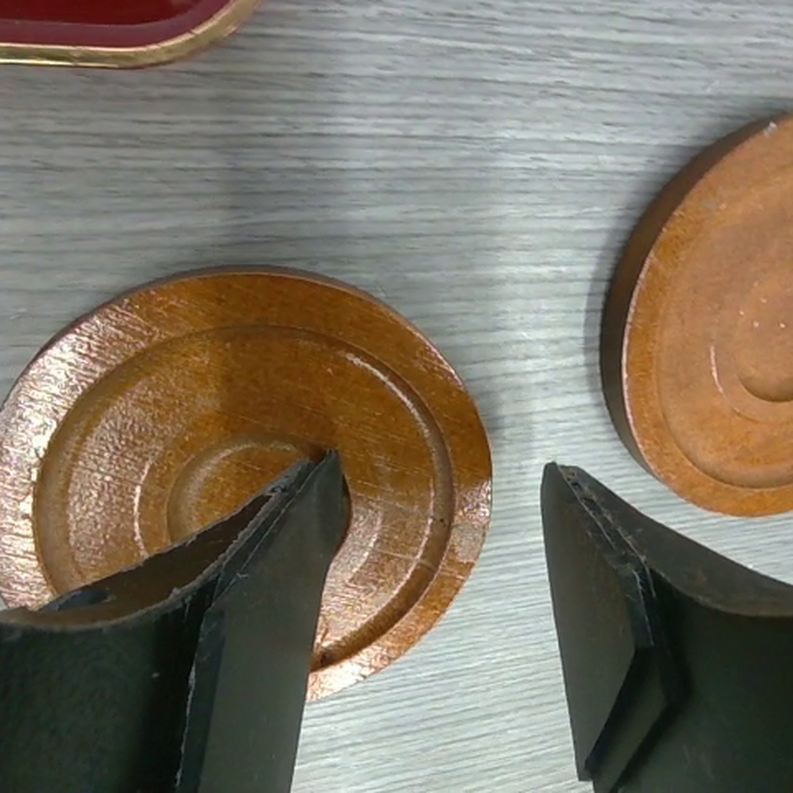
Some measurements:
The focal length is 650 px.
Query: Say whether the brown coaster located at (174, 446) is left of the gripper. Write 1 for yes and 0 for no.
Result: 1
